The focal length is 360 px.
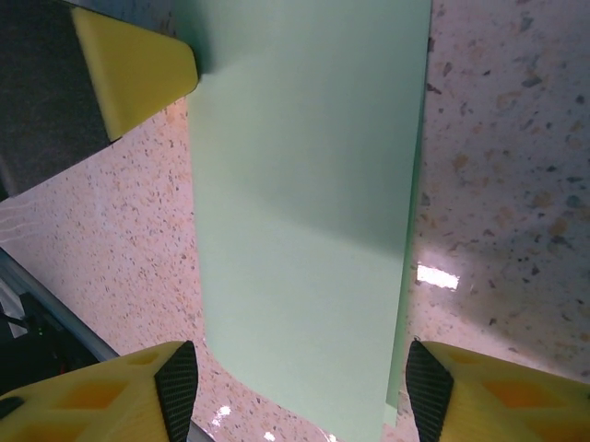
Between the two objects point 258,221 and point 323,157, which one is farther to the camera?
point 258,221

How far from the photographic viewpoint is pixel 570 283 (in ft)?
0.274

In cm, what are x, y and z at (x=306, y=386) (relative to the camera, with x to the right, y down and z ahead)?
(0.4, 7.1, 15.8)

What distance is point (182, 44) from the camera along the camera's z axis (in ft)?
0.391

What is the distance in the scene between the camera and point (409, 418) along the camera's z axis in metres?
0.127

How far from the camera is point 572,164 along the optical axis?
0.076 metres

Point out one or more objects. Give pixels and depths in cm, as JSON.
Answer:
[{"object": "speckled bench", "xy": [498, 184], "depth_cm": 8.7}]

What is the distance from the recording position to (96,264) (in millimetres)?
277

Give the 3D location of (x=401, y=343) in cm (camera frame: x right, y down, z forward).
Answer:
(3.5, 3.9, 11.9)

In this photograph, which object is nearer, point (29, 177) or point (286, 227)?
point (29, 177)

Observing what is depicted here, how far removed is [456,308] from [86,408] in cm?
9.3

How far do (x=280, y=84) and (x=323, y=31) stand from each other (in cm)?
2.2

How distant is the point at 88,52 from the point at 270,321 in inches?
4.68

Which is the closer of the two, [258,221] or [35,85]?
[35,85]

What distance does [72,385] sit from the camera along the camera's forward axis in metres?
0.068

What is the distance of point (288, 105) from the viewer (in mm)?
118

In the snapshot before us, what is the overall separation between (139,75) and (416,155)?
0.084 m

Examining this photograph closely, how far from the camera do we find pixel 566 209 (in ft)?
0.261
